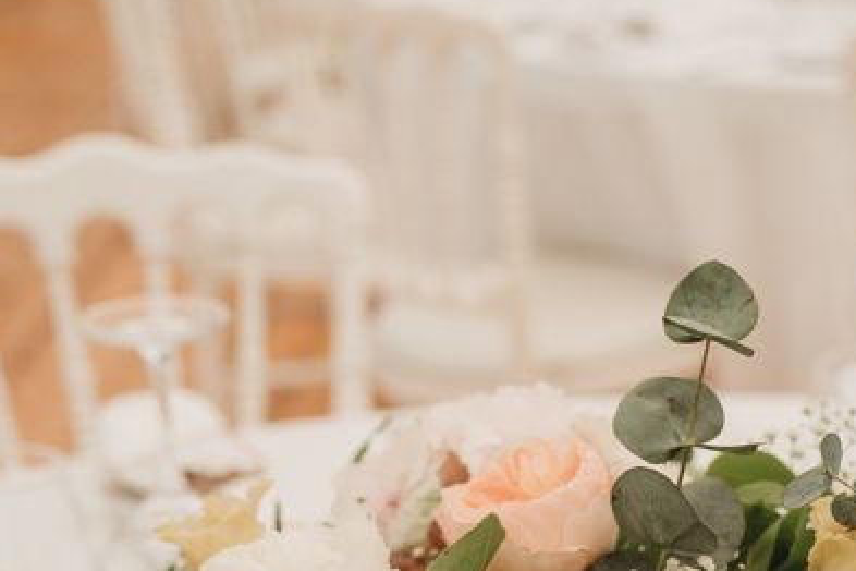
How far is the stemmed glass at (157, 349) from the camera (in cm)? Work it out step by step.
Edge pixels: (152, 293), (152, 491)
Physical size: about 14.7 cm
Apparent size = 491 - 293 = 198 px
Focal length: about 1890 px
Depth = focal length * physical size / apparent size = 1890 * 14.7 / 198 = 140.3 cm
